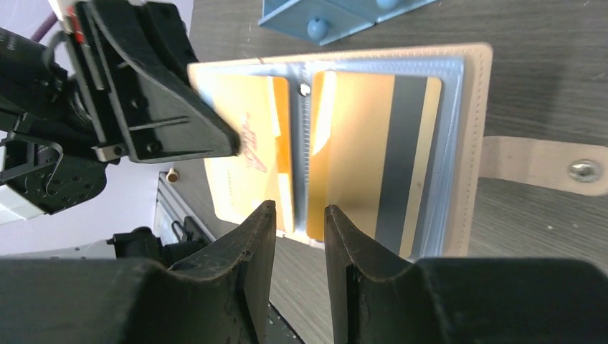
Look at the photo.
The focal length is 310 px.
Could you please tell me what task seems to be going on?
Robotic manipulation at a tabletop
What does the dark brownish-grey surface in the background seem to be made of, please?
It seems to be made of wood, or something with a wood-like grain.
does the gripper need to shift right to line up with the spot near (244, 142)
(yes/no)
No.
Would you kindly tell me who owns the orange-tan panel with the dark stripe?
I'm sorry, but I can't tell who owns it from this photo.
